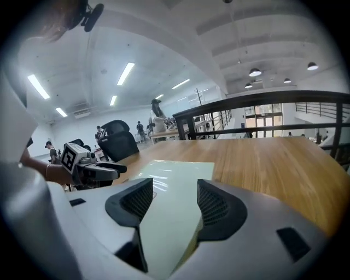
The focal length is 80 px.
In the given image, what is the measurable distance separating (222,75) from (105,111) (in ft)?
27.469

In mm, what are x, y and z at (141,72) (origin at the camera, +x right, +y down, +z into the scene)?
(-1624, -3252, 3273)

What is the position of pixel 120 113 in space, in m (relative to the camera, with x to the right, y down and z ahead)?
(-3.820, -1.811, 5.137)

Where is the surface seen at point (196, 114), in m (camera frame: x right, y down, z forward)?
(0.202, -0.221, 0.718)

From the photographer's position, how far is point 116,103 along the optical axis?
15.924 ft

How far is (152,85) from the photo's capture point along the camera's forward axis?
4798 mm

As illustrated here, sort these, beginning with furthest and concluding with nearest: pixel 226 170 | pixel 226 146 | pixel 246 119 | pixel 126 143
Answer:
pixel 246 119, pixel 126 143, pixel 226 146, pixel 226 170

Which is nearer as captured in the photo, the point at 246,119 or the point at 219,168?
the point at 219,168

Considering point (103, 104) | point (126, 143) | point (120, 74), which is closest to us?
point (126, 143)

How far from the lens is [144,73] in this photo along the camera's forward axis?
3451 mm

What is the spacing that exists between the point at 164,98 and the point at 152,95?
1.019 metres

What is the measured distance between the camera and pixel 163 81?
184.69 inches

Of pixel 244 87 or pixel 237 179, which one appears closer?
pixel 237 179

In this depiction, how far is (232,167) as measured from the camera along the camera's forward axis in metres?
0.263

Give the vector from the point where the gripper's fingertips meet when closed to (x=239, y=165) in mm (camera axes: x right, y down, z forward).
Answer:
(257, 47, 156)

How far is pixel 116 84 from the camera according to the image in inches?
127.44

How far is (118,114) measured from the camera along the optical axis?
5.040 metres

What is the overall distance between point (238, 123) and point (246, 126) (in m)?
0.799

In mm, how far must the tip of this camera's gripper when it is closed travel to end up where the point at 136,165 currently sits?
490

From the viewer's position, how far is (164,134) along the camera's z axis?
1617 millimetres

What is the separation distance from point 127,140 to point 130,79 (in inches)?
177.57

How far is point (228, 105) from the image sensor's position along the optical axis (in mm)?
520

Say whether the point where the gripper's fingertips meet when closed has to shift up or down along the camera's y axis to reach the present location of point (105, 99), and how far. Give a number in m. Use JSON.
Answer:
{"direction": "up", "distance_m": 2.471}

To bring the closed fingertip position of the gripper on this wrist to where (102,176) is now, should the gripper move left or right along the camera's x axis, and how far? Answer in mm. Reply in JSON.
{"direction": "left", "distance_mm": 155}

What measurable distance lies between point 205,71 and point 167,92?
4.473 meters

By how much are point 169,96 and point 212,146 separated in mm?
6554

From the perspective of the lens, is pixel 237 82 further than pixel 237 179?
Yes
